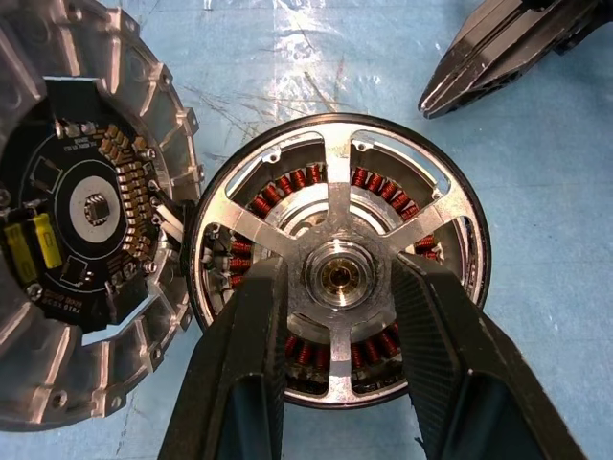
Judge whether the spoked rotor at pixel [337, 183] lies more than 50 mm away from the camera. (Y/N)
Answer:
Y.
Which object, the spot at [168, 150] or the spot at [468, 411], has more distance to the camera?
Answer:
spot at [168, 150]
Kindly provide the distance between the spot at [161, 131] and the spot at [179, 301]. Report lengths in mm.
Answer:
53
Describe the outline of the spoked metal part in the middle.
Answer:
Round, like a wheel.
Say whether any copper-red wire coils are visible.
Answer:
Yes, they are.
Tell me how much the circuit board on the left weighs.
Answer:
I can't tell its weight from a photo.
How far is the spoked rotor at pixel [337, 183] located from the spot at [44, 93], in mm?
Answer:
73
